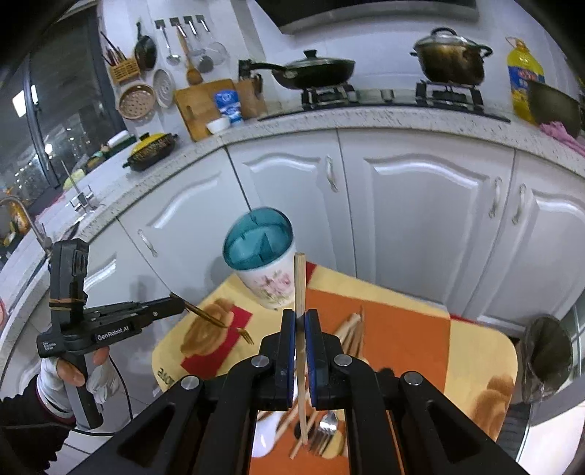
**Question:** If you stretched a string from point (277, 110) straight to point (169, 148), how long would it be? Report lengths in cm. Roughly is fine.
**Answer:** Looks like 61 cm.

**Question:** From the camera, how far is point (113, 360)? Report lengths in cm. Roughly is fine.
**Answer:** About 53 cm from the camera.

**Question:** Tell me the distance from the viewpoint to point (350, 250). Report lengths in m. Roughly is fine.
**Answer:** I'd say 0.77 m.

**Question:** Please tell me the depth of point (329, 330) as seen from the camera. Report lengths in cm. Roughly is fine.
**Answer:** Estimated at 34 cm.

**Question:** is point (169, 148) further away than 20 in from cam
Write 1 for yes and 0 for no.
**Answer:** 1

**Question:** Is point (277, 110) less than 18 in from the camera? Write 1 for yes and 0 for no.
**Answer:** 0

